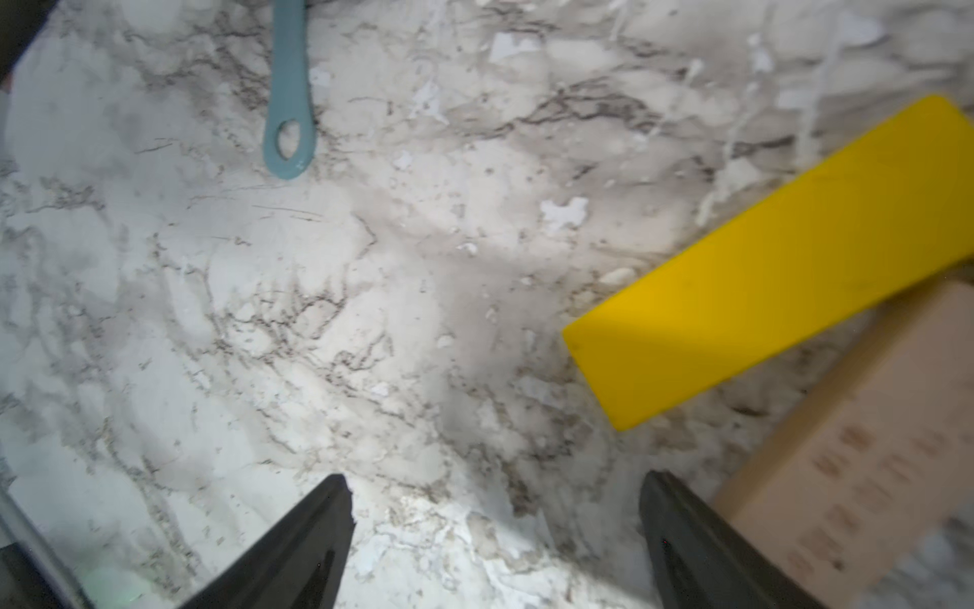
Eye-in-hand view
<question>Which side of the fingers is the yellow bar at pixel (867,225) on, and how far over?</question>
<answer>0.080 m to the right</answer>
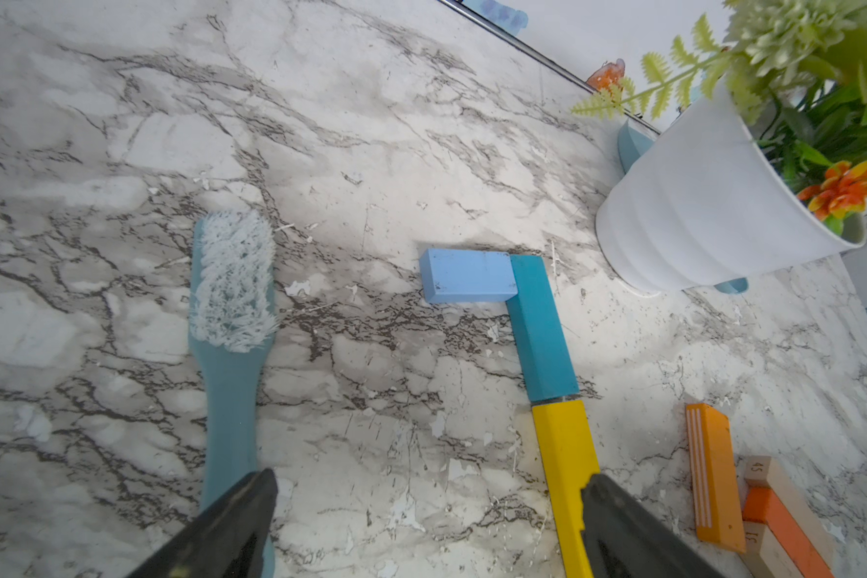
<question>Which side of the fingers is the grooved orange bar at pixel (718,512) on, and how far over?</question>
<answer>0.196 m to the right</answer>
